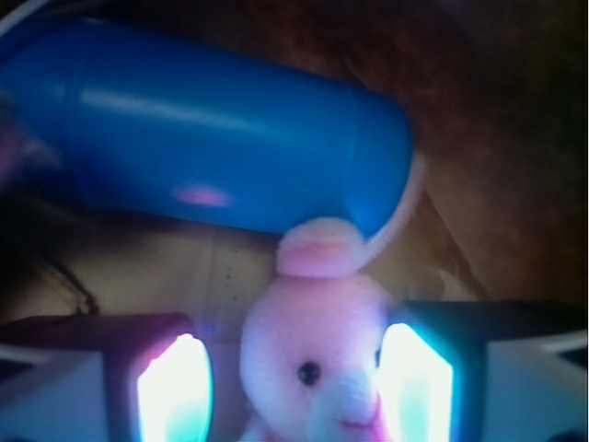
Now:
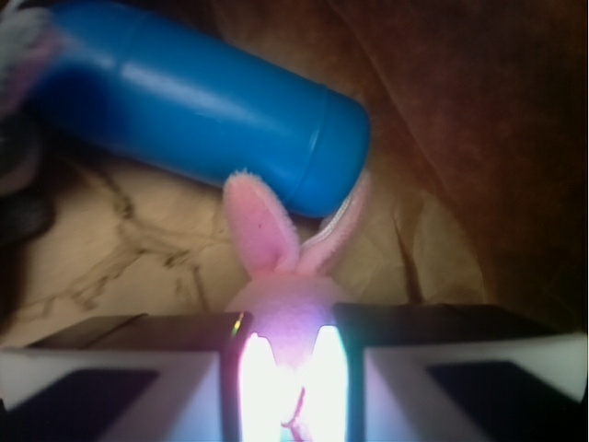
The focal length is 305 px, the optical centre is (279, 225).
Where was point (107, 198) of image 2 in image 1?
moved
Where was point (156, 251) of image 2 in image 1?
moved
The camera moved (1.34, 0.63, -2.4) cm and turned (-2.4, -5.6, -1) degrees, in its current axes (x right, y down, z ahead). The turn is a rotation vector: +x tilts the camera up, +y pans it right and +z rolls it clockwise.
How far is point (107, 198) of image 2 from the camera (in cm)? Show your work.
Same point in image 1: it moved, so can't triangulate
Depth ≈ 8.6 cm
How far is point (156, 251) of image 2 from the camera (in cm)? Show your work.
Same point in image 1: it moved, so can't triangulate
Depth ≈ 8.7 cm
